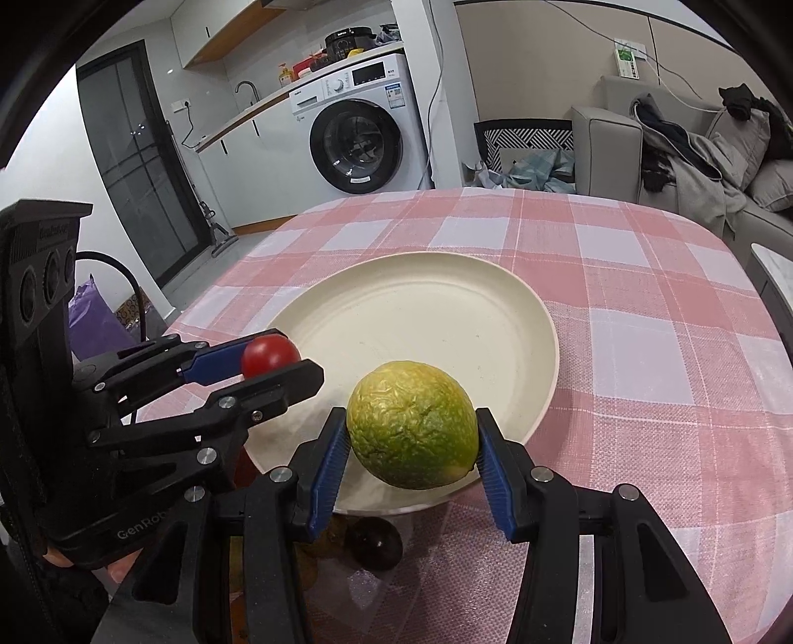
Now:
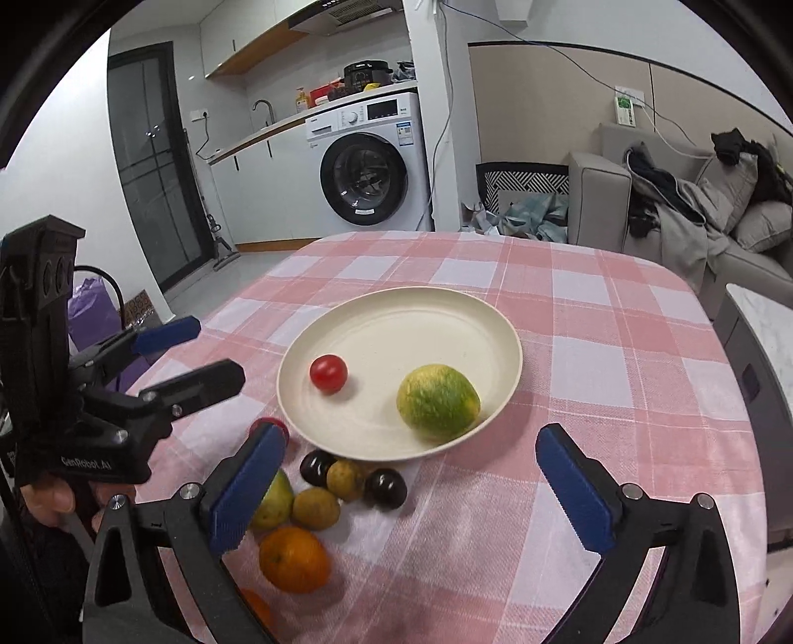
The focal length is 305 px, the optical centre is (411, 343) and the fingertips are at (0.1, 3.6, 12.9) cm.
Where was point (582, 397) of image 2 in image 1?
[633, 393]
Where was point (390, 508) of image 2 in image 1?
[380, 569]
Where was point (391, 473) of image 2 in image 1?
[379, 527]
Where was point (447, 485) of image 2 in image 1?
[458, 533]
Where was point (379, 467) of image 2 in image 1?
[362, 518]
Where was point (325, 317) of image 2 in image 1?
[301, 299]
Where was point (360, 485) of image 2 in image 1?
[338, 542]
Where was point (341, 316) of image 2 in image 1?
[322, 296]
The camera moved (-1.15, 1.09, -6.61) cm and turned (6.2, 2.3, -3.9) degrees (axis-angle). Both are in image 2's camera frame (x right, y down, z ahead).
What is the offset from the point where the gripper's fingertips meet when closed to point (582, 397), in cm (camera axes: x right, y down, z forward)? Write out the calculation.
In image 1: (633, 393)
Lens distortion: too large to triangulate
Depth by eye ≈ 20.8 cm
Right of the camera ≈ 13.3 cm
Down from the camera ≈ 4.2 cm
From the fingertips = (right, down, depth) - fingertips = (13.3, 4.2, 20.8) - (0.1, 3.6, 12.9) = (13.2, 0.6, 7.9) cm
Would the fingertips close on that exact spot? no
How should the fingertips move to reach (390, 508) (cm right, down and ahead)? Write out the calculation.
In image 1: (380, 569)
Lens distortion: too large to triangulate
Depth by eye ≈ 15.9 cm
Right of the camera ≈ -1.2 cm
Down from the camera ≈ 9.6 cm
From the fingertips = (right, down, depth) - fingertips = (-1.2, 9.6, 15.9) - (0.1, 3.6, 12.9) = (-1.3, 6.0, 3.0) cm
Would the fingertips close on that exact spot? no
